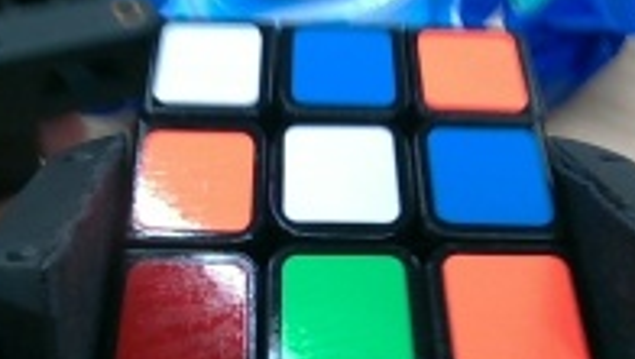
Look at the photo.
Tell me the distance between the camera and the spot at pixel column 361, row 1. 23.8 cm
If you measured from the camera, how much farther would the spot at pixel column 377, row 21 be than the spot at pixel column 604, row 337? 15.2 cm
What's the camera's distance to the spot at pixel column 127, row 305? 7.9 cm
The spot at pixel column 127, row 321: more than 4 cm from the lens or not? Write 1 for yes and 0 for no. 1
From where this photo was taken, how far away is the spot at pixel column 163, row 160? 8.9 cm
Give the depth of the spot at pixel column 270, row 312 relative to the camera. 8.0 cm
